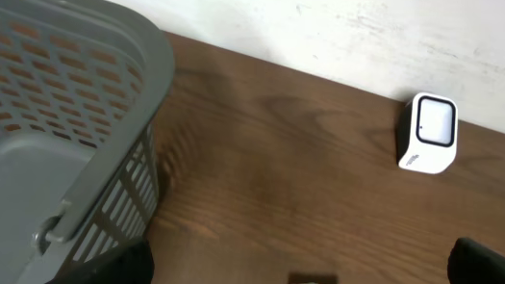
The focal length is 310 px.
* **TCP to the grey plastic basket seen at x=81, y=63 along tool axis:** 26.7 cm
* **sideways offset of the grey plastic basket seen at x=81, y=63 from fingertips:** left: 23.4 cm
